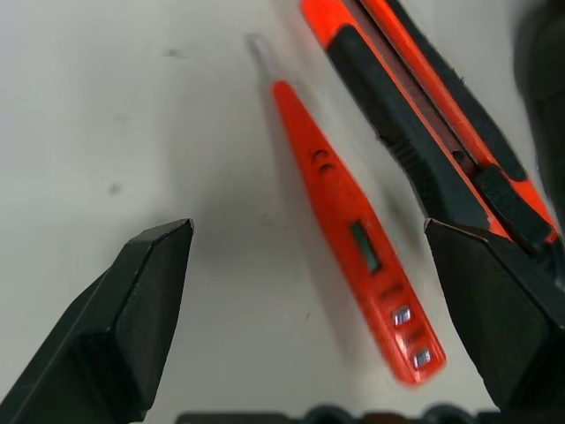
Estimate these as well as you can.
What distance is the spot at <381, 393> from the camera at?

4.6 in

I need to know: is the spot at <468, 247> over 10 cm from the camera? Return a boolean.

false

